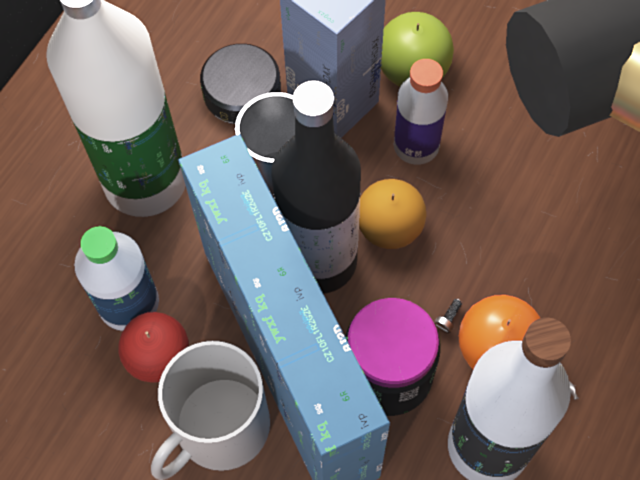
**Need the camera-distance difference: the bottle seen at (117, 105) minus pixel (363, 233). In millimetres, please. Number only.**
-145

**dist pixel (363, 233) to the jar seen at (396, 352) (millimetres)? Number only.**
163

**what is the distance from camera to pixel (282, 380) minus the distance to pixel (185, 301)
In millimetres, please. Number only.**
-219

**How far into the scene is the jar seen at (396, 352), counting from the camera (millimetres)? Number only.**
905

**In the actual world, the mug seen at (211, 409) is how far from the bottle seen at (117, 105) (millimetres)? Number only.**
300

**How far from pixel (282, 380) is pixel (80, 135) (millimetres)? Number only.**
312

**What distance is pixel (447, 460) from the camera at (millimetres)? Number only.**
967

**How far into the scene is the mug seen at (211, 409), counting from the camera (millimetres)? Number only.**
986

